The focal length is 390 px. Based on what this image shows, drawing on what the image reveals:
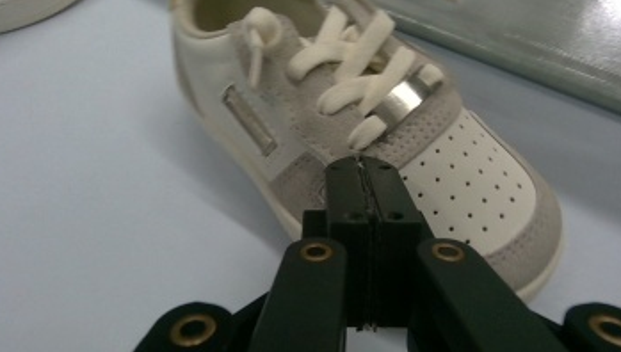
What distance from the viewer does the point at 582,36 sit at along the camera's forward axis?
0.20 metres

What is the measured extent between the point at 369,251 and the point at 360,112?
0.125 ft

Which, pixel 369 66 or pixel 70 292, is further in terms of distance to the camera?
pixel 70 292

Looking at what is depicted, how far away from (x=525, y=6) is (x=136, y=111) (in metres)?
0.23

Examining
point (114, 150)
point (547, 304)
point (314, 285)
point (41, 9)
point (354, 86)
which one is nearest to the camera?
point (314, 285)

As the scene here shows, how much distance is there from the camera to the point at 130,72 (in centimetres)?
20.6

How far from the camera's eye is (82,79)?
8.06 inches

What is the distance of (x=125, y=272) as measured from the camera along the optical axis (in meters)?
0.14

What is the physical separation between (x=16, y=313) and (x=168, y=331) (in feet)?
0.37

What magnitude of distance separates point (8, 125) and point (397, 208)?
7.76 inches

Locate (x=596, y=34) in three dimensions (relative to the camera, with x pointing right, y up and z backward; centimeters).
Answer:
(15.6, 7.7, -20.2)

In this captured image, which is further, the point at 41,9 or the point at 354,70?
the point at 41,9

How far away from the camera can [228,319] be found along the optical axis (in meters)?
0.06

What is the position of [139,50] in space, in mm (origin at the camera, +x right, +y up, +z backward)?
(-95, 70, -217)

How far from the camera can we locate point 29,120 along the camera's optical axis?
0.619 ft

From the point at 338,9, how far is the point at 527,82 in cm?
12.3

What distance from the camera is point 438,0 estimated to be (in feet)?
0.75

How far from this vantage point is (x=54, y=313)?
0.13 m

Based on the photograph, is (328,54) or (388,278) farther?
(328,54)

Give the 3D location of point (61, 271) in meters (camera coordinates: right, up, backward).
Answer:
(-0.090, -0.034, -0.143)

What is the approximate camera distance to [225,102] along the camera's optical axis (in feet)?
0.38

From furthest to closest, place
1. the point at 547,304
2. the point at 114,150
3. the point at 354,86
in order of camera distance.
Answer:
1. the point at 114,150
2. the point at 547,304
3. the point at 354,86

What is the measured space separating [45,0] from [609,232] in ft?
1.01
